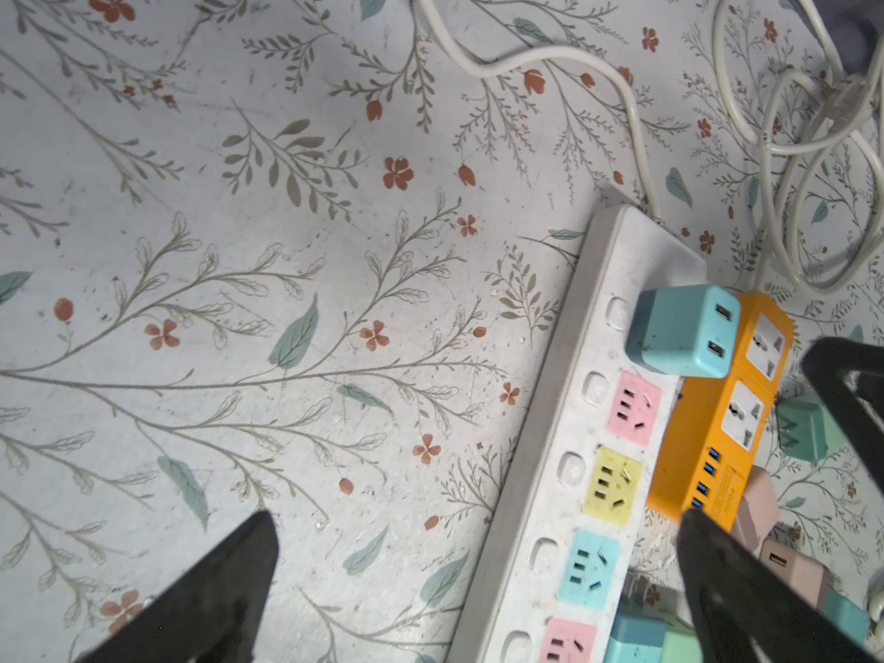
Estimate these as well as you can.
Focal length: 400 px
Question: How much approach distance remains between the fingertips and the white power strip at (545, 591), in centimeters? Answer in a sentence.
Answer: The forward distance from the fingertips along the tool axis to the white power strip at (545, 591) is 6 centimeters.

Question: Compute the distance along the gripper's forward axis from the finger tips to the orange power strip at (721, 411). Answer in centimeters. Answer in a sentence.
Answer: For the fingertips to be even with the orange power strip at (721, 411), the arm must advance 14 centimeters.

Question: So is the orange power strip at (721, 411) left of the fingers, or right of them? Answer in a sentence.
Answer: To bring the tool in line with the orange power strip at (721, 411), nudge it right.

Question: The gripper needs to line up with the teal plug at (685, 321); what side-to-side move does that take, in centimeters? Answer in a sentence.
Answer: The TCP must translate sideways to align with the teal plug at (685, 321), by 11 centimeters to the right.

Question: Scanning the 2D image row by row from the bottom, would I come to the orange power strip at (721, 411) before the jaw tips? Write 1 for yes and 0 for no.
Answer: 0.

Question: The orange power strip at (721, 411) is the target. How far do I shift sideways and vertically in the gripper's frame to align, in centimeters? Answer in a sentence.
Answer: To line the gripper up with the orange power strip at (721, 411) in its own frame, it should move 16 centimeters to the right and 9 centimeters down.

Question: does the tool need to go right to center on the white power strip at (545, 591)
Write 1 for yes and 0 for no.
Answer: 1

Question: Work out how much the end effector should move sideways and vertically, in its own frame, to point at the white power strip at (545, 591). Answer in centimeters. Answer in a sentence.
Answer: The sideways and vertical offset from the gripper's axis to the white power strip at (545, 591) is 4 centimeters to the right and 13 centimeters down.

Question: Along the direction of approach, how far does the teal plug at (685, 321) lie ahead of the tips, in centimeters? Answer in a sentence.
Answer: The along-axis distance from the fingertips to the teal plug at (685, 321) works out to 11 centimeters.

